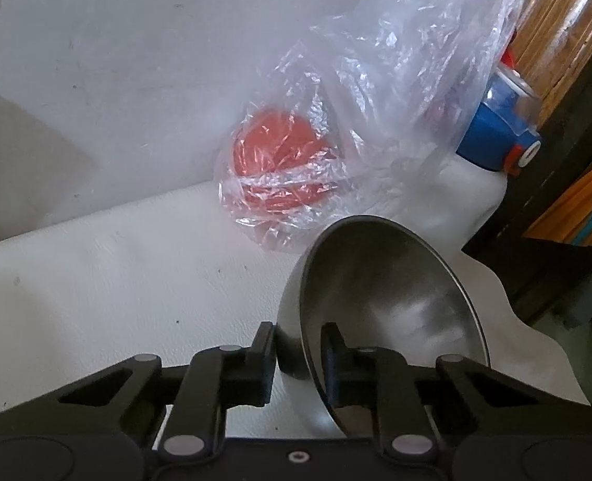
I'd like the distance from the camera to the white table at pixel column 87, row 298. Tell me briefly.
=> Around 6.8 inches.
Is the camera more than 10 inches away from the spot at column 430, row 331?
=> No
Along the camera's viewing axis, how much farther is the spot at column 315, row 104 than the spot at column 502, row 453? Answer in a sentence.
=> The spot at column 315, row 104 is farther by 5.6 inches.
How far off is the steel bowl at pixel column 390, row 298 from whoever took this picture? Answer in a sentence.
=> The camera is 7.7 inches from the steel bowl at pixel column 390, row 298.
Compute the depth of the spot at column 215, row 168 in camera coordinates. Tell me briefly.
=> Roughly 9.4 inches.
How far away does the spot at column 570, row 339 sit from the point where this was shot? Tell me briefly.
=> Estimated at 58.7 inches.
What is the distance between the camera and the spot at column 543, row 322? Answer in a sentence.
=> Its depth is about 54.3 inches.
